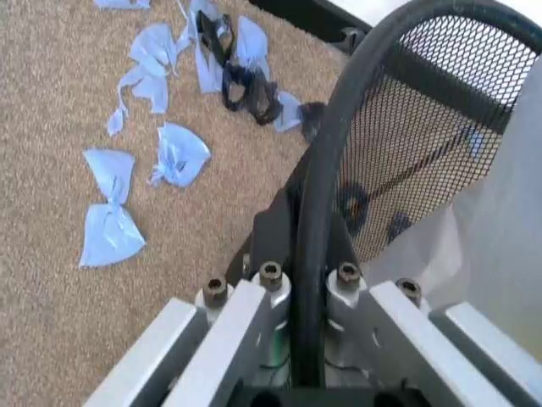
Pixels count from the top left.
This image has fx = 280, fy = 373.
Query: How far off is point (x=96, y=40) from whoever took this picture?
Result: Somewhere near 12.4 in.
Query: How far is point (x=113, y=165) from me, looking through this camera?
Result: Estimated at 11.8 in.
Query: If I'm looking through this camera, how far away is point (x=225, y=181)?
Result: It's roughly 13.8 in from the lens.
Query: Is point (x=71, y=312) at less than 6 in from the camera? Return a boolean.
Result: false
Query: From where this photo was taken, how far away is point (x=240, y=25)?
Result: Maybe 14.9 in.
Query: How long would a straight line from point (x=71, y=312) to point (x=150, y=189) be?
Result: Around 4.7 in.
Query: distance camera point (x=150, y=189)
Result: Estimated at 12.4 in.
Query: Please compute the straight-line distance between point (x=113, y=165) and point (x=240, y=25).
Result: roughly 8.5 in
